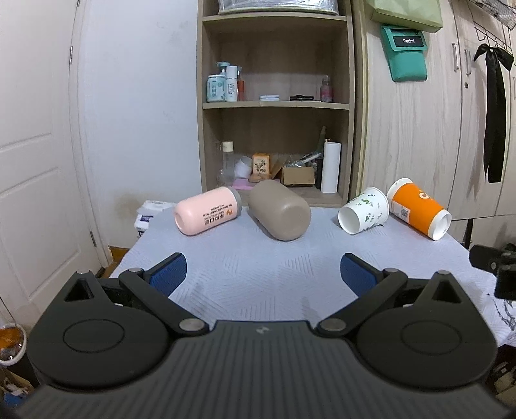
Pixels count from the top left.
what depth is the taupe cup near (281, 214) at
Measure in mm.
roughly 351 mm

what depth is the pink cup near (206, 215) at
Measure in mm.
roughly 380 mm

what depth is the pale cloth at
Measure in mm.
roughly 312 mm

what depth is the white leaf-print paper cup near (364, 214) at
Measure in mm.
roughly 373 mm

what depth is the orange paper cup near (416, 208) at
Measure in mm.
roughly 385 mm

